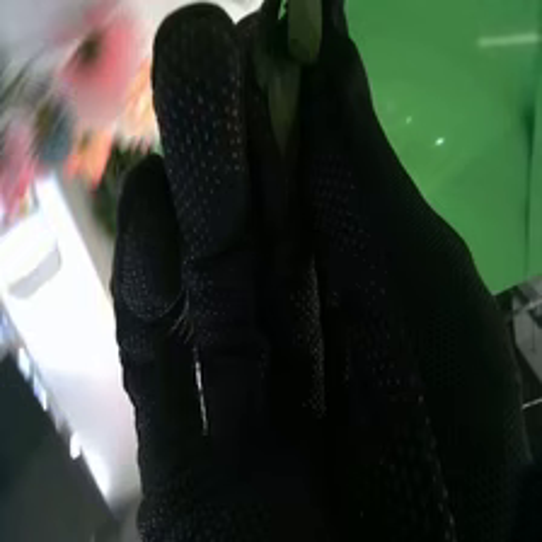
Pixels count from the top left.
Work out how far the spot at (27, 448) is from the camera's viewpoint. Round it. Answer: The spot at (27, 448) sits about 0.64 m away.
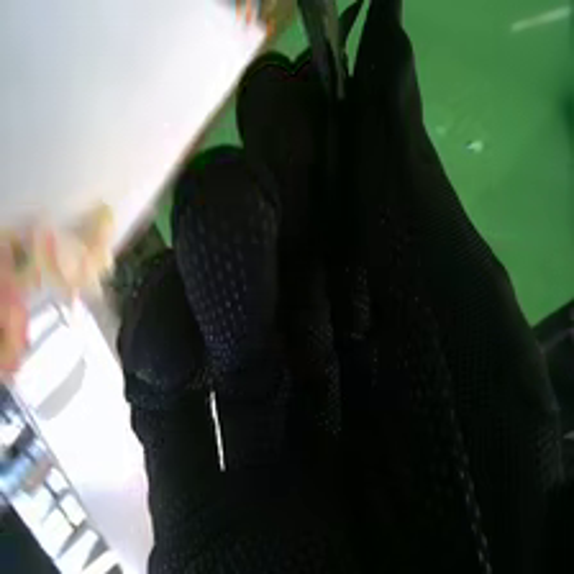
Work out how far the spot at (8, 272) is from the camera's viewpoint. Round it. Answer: The spot at (8, 272) sits about 0.20 m away.
